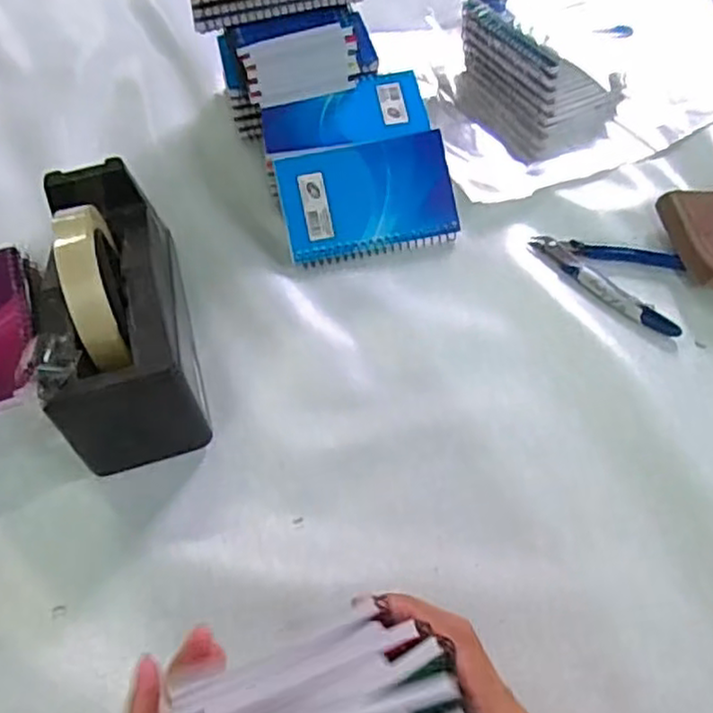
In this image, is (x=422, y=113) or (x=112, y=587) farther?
(x=422, y=113)

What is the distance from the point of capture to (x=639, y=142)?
0.601m

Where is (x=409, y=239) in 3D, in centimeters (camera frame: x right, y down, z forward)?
(4.0, -9.0, 54.1)

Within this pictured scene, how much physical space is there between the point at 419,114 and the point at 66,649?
17.55 inches

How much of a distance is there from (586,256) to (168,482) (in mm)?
338

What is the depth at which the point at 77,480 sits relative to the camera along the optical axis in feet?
1.483

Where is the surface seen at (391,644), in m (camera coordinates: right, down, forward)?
(0.013, 0.105, 0.257)

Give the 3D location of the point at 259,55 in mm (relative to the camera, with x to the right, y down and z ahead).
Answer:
(-75, -233, 543)

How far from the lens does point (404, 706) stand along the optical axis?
24.6 cm

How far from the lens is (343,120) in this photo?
56.2 cm

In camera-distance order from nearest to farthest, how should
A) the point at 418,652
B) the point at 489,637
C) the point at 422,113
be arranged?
the point at 418,652 → the point at 489,637 → the point at 422,113

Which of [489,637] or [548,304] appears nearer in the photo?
[489,637]

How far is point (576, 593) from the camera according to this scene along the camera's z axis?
38.6 cm

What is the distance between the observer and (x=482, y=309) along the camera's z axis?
1.644 ft

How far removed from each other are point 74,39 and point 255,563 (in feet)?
2.067

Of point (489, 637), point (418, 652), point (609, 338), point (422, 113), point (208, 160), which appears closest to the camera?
point (418, 652)

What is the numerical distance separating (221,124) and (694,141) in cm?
41.2

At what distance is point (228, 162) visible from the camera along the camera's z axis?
0.624 metres

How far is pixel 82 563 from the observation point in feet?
1.355

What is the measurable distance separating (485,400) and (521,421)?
0.027 m

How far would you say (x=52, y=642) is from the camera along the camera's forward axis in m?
0.388

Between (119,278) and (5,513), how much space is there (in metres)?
0.165

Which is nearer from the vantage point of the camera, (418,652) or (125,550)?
(418,652)
